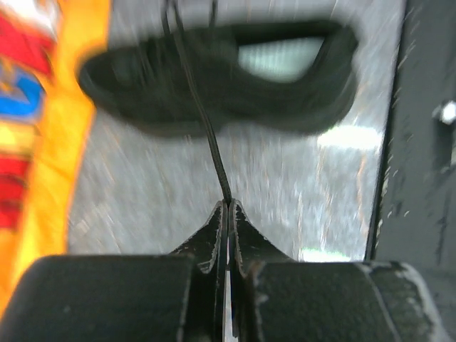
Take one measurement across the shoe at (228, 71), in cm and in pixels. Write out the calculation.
True span ~ 25.8 cm
Edge pixels: (79, 74), (352, 70)
Apparent span = sqrt((352 - 79)**2 + (74 - 70)**2) = 273 px
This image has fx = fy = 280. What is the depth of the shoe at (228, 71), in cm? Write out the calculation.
Depth = focal length * true span / apparent span = 280 * 25.8 / 273 = 26.5 cm
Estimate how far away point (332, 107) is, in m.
0.247
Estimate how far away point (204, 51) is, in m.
0.211
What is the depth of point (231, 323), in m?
0.065
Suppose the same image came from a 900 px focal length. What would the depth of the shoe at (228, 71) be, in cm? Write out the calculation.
Depth = focal length * true span / apparent span = 900 * 25.8 / 273 = 85.1 cm
